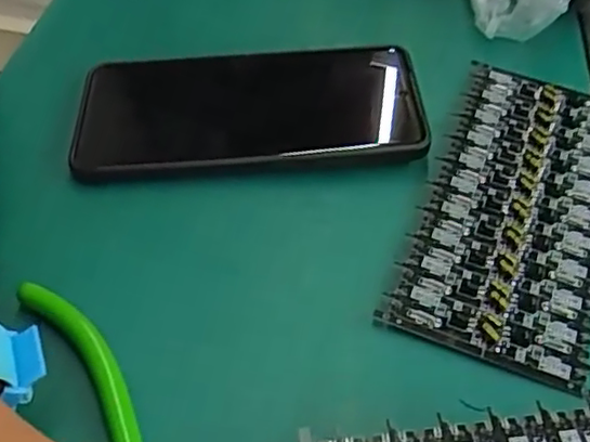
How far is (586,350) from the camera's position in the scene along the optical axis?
0.247 metres

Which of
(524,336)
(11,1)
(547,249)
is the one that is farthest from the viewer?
(11,1)

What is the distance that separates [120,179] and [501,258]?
0.171 meters

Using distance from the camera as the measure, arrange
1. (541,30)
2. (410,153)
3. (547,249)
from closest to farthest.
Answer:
(547,249)
(410,153)
(541,30)

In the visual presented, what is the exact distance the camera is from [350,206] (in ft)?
1.002

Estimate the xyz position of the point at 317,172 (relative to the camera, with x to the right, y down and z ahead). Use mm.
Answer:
(10, -22, 307)

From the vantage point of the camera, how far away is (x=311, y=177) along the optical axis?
0.307 metres

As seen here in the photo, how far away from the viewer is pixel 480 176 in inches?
11.76

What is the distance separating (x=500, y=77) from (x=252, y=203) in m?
0.143

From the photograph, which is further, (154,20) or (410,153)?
(154,20)

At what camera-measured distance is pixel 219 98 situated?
330 mm

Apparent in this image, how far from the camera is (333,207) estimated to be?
307mm

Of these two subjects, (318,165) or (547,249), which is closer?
(547,249)

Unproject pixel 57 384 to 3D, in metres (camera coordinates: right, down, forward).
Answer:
(-0.084, 0.058, 0.239)

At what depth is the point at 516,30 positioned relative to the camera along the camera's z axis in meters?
0.363

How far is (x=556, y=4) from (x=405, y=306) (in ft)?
0.635

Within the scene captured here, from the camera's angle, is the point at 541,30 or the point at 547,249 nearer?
the point at 547,249

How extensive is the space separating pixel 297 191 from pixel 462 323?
9.9 cm

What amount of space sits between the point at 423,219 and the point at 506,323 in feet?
0.187

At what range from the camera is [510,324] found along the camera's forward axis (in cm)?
25.2

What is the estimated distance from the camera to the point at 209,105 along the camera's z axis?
32.7 cm

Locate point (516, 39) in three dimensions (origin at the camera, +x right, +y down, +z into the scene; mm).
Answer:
(121, -99, 364)

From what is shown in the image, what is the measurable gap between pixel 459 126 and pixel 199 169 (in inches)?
4.93
